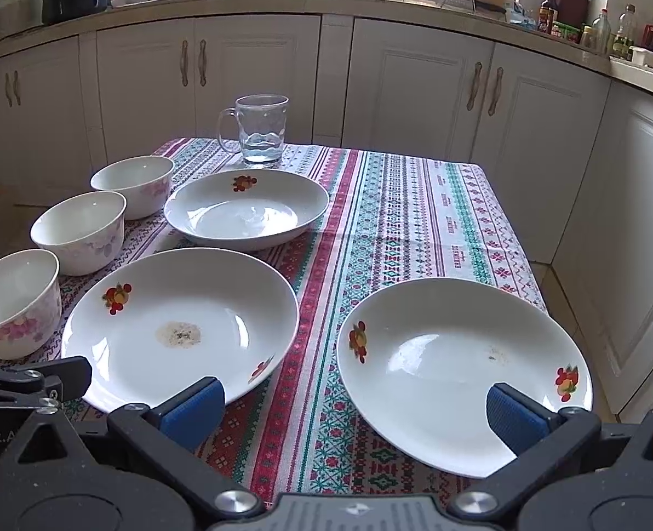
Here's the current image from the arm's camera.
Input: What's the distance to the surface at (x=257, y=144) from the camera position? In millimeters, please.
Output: 591 millimeters.
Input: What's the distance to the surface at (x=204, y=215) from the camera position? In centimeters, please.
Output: 47.3 centimeters.
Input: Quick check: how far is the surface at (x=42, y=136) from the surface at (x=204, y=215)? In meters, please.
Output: 1.348 meters.
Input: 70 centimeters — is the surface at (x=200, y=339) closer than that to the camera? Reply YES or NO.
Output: YES.
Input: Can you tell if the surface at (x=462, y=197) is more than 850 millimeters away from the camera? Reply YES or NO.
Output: NO.
